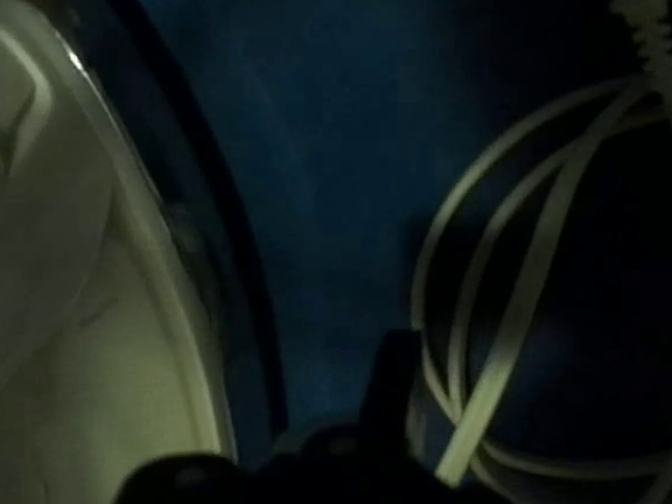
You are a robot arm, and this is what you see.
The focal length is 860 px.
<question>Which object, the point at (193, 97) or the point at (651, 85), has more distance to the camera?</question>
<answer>The point at (193, 97).</answer>
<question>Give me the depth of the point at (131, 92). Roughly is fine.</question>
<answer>0.22 m.</answer>
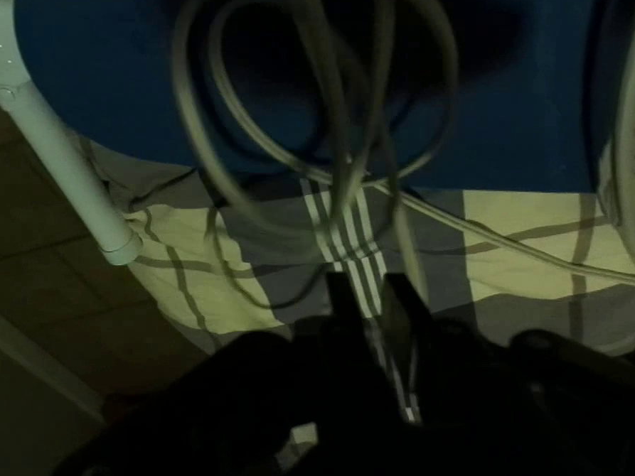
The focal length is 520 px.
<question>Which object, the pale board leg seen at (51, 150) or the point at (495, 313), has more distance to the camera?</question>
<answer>The point at (495, 313).</answer>
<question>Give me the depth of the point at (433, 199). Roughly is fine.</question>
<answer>0.32 m.</answer>
